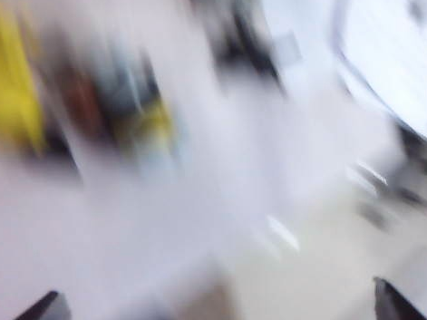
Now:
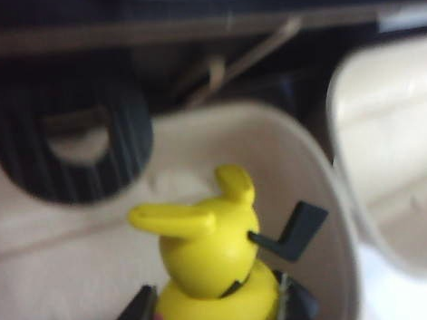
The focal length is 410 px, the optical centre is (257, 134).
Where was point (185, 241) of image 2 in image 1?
out of view
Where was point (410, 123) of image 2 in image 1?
out of view
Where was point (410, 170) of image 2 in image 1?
out of view
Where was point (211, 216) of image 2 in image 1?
out of view
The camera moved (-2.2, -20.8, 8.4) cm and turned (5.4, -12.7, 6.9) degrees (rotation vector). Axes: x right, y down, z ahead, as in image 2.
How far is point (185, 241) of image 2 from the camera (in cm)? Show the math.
In image 1: out of view, so can't triangulate
Depth ≈ 8.2 cm
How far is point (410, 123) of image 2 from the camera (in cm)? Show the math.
In image 1: out of view, so can't triangulate
Depth ≈ 26.9 cm
